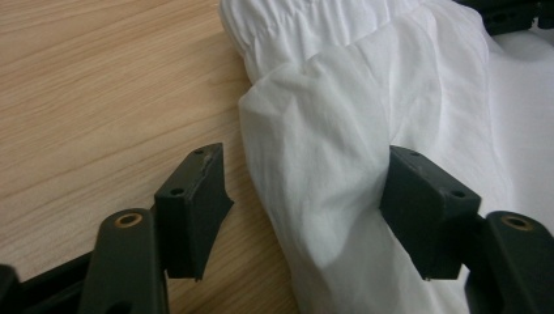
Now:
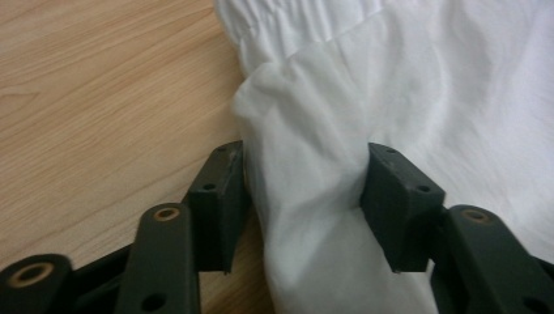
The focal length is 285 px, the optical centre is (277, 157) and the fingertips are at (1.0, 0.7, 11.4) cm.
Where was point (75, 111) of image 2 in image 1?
[30, 76]
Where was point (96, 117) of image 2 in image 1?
[54, 83]
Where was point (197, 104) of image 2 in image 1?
[166, 80]
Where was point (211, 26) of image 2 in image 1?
[185, 8]
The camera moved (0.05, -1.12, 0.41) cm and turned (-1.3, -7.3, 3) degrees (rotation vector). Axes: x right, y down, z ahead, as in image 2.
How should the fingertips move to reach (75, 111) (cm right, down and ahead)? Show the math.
In image 1: (30, 76)
Lens distortion: small
Without the rotation = (30, 76) rotated by (1.3, 7.3, -3) degrees = (83, 88)
Shift in y = 88 - 111 = -23 px
Pixels from centre = 88 - 157 = -69 px
Depth = (focal length * move down - pixels from centre * move ahead) / shift = (285 * (-1.12) - (-69) * 0.41) / (-23) = (-319.2 - (-28.29)) / (-23) = -290.91 / (-23) = 12.6 cm
Right of the camera = (x - centre x) * depth / focal length = (75 - 277) * 12.6 / 285 = -8.9 cm
Down from the camera = (y - centre y) * depth / focal length = (111 - 157) * 12.6 / 285 = -2.0 cm
From the fingertips = (right, down, depth) - fingertips = (-8.9, -2.0, 12.6) - (1.0, 0.7, 11.4) = (-9.9, -2.7, 1.2) cm
Is that point where the fingertips would close? no
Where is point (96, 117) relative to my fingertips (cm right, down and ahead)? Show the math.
In image 1: (54, 83)
Lens distortion: small
Without the rotation = (54, 83) rotated by (1.3, 7.3, -3) degrees = (103, 93)
Shift in y = 93 - 117 = -24 px
Pixels from centre = 93 - 157 = -64 px
Depth = (focal length * move down - pixels from centre * move ahead) / shift = (285 * (-1.12) - (-64) * 0.41) / (-24) = (-319.2 - (-26.24)) / (-24) = -292.96 / (-24) = 12.2 cm
Right of the camera = (x - centre x) * depth / focal length = (96 - 277) * 12.2 / 285 = -7.7 cm
Down from the camera = (y - centre y) * depth / focal length = (117 - 157) * 12.2 / 285 = -1.7 cm
From the fingertips = (right, down, depth) - fingertips = (-7.7, -1.7, 12.2) - (1.0, 0.7, 11.4) = (-8.7, -2.4, 0.8) cm
Is that point where the fingertips would close? no
